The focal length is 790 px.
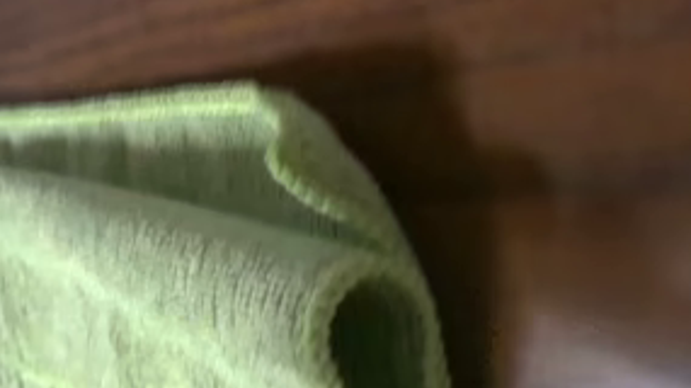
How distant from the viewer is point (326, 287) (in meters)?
0.111

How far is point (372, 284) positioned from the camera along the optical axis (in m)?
0.116

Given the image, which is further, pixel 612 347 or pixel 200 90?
pixel 200 90

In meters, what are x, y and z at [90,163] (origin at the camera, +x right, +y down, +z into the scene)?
(-0.064, -0.007, 0.204)

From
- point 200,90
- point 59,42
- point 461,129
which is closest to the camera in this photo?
point 461,129

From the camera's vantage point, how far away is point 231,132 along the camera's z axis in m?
0.154

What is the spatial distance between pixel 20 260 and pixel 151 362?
71 millimetres

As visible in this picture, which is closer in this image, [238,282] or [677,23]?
[677,23]

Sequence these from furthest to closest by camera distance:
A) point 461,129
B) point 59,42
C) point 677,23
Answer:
1. point 59,42
2. point 461,129
3. point 677,23

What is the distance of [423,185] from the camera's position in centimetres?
12.0

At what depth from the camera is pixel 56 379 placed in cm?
22.1

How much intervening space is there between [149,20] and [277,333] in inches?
3.59

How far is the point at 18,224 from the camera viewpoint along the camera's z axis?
0.685ft

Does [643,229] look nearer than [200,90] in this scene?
Yes

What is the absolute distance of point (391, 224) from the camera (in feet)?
0.396

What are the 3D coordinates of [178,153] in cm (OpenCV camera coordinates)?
(-3.5, -0.8, 17.1)

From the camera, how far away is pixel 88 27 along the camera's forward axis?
0.656 ft

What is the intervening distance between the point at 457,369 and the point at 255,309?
0.105ft

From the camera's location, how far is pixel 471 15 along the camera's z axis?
0.111 metres

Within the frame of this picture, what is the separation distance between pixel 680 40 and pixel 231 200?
93 millimetres

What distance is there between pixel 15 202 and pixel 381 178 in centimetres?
12.3

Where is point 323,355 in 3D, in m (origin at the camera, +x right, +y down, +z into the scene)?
(-0.003, 0.023, 0.111)
